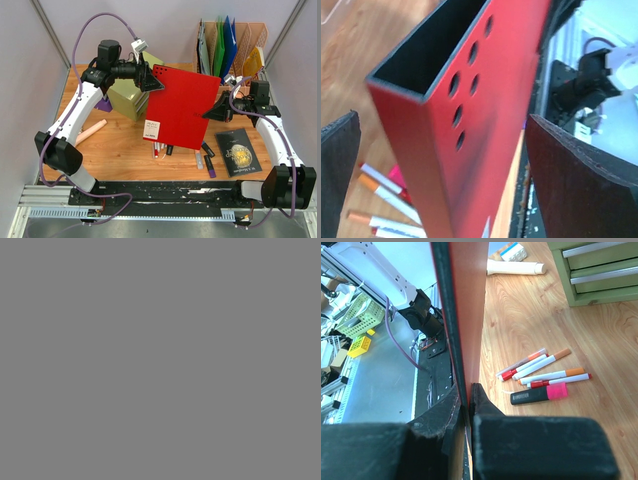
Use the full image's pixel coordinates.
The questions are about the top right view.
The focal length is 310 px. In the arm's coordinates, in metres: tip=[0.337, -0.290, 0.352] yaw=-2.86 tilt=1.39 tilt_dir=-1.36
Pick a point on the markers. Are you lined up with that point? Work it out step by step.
Markers: at (383, 224)
Spot straight below the gripper: (442, 119)
Error right in the image ≈ 0.041 m, after correcting for the viewing angle (in raw pixels, the point is left of the landing spot)
Error up in the image ≈ -0.027 m
Image right, in the arm's axes = (cos(yaw), sin(yaw)) = (cos(-2.86), sin(-2.86)) = (-0.961, -0.278)
Image up, in the arm's axes = (-sin(yaw), cos(yaw)) = (0.278, -0.961)
Move = error right × image right + error up × image up = 0.041 × (-0.961, -0.278) + (-0.027) × (0.278, -0.961) = (-0.047, 0.015) m
New position = tip + move = (0.337, -0.290) + (-0.047, 0.015) = (0.290, -0.275) m
Distance to move = √((-0.047)² + 0.015²) = 0.049 m
Lined up (within 0.02 m)? 0.049 ≥ 0.02, so no
